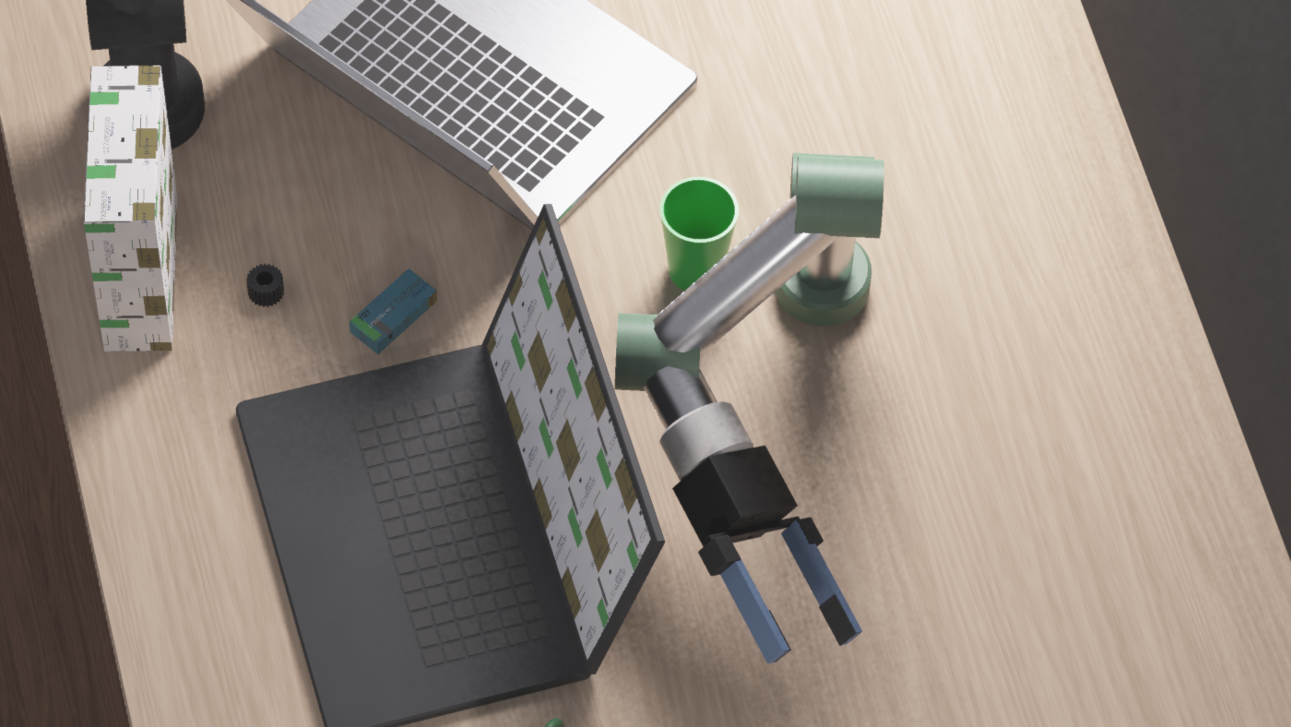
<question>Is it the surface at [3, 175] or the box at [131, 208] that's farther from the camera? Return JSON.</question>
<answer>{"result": "surface at [3, 175]"}</answer>
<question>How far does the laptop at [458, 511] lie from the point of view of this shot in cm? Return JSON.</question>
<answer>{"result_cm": 396}</answer>
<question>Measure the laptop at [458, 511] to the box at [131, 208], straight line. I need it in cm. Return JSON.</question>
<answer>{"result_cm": 40}</answer>
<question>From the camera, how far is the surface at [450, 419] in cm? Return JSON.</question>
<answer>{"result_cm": 401}</answer>
